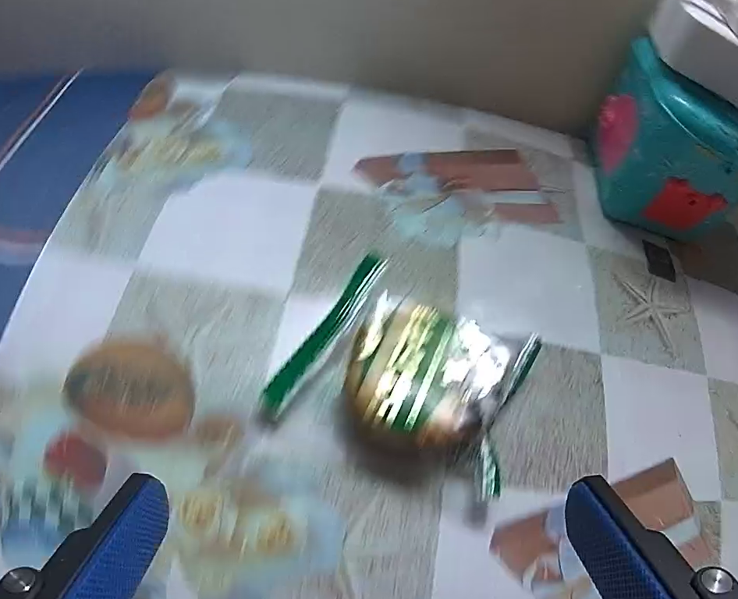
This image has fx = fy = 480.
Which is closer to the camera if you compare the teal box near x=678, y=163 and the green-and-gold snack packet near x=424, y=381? Going with the green-and-gold snack packet.
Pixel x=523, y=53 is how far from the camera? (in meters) It's roughly 0.230 m from the lens.
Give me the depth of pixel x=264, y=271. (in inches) Estimated at 7.4 in.
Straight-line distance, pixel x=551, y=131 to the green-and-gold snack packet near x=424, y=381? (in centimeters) Roughly 19.7 cm.
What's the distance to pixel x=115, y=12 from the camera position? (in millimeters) The camera is 223 mm from pixel x=115, y=12.
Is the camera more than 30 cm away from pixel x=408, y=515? No
